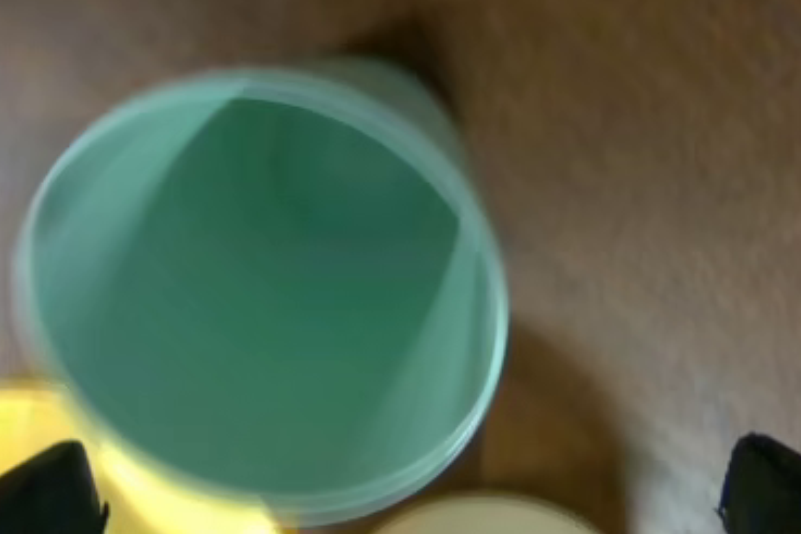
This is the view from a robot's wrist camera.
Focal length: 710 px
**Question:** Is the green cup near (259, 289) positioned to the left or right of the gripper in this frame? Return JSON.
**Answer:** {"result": "left"}

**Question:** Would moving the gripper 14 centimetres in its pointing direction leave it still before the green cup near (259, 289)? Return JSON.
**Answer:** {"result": false}

